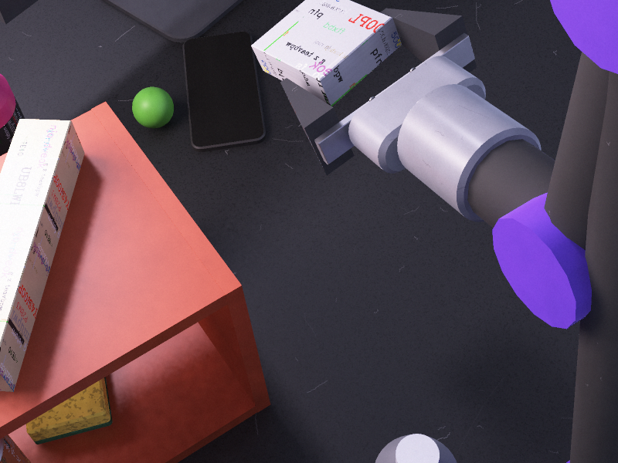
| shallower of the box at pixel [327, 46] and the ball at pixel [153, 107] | the box |
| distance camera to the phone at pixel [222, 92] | 104.1 cm |
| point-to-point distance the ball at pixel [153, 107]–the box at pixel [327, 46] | 34.7 cm |
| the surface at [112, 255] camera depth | 70.2 cm |
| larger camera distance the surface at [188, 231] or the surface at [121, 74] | the surface at [121, 74] |
